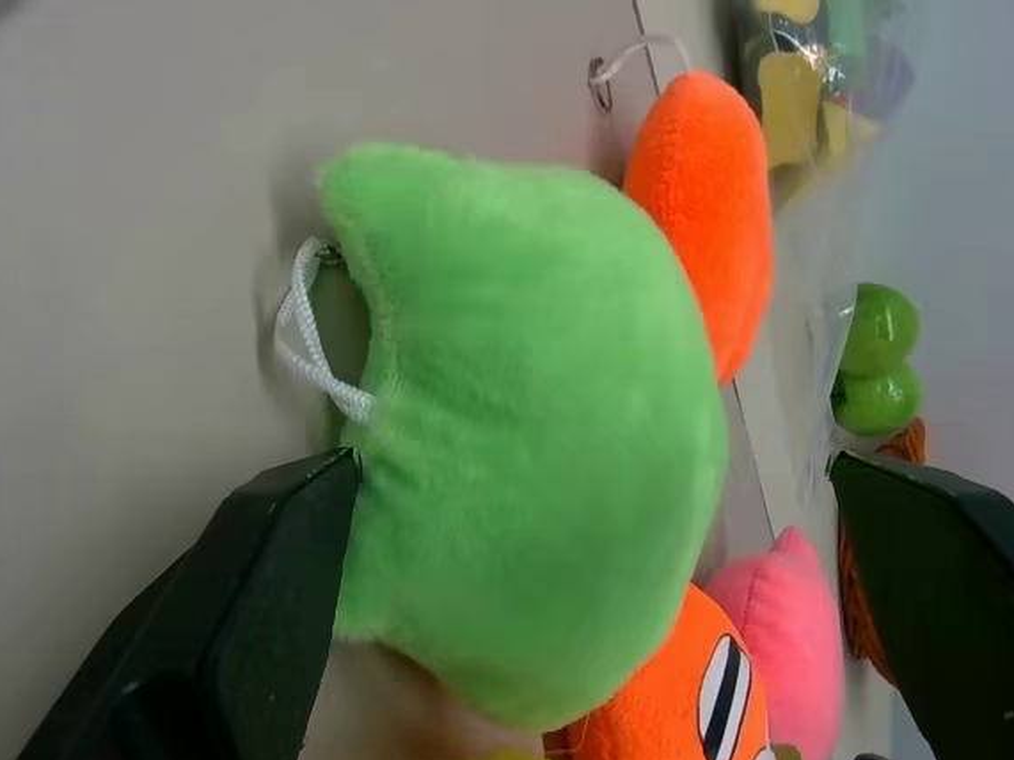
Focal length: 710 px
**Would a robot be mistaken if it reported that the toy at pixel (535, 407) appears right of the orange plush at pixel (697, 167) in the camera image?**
yes

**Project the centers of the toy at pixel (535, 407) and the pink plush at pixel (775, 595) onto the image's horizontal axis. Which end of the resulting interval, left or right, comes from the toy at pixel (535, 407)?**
left

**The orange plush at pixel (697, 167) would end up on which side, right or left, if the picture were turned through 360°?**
right

